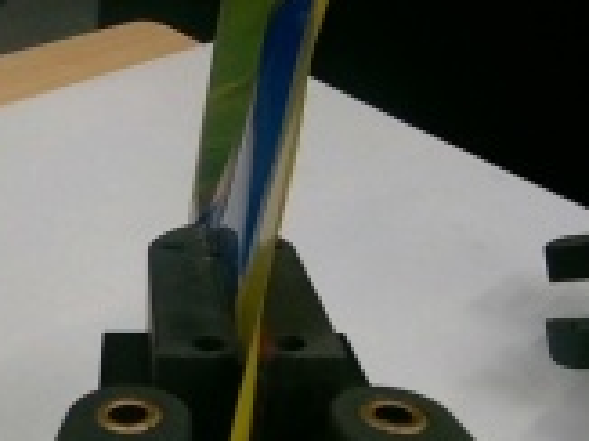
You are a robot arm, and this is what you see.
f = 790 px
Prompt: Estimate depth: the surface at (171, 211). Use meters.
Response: 0.442

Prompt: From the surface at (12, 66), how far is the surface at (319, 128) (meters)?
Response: 0.236

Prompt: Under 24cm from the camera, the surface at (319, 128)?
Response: no

